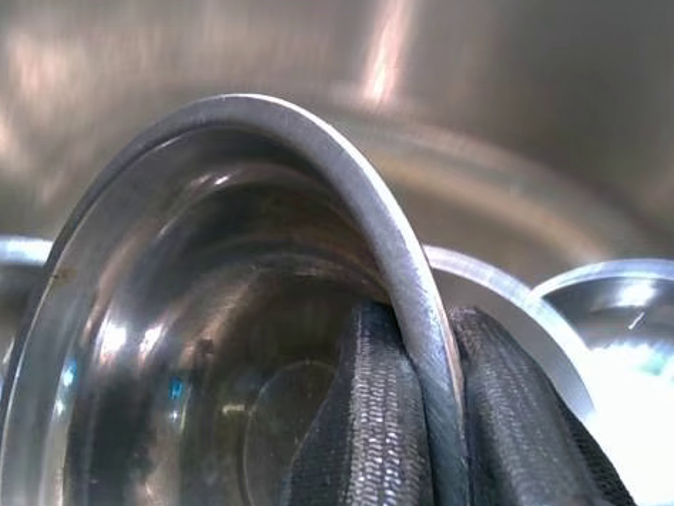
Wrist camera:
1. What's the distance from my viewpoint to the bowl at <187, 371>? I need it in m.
0.166
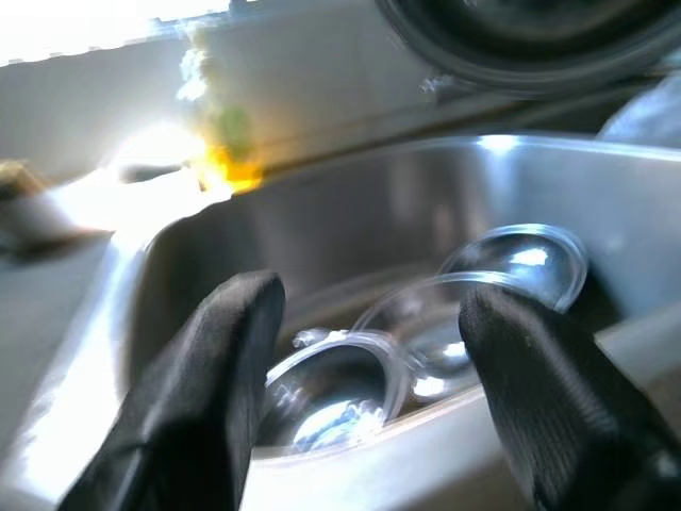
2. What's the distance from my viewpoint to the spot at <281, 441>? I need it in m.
0.334
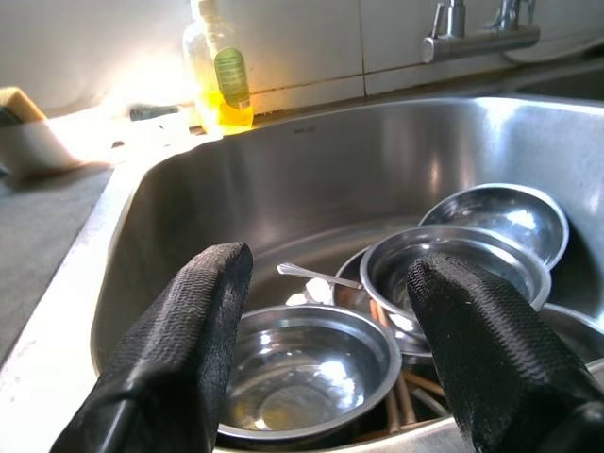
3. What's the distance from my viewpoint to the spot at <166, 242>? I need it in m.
0.363
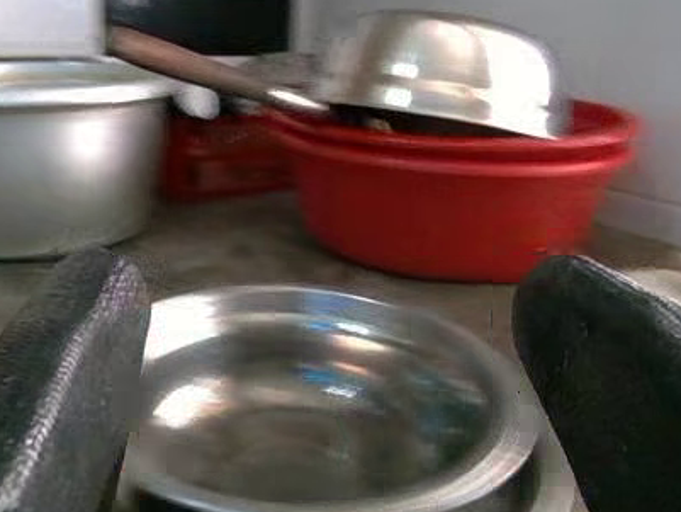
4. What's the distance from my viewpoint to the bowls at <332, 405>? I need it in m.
0.293
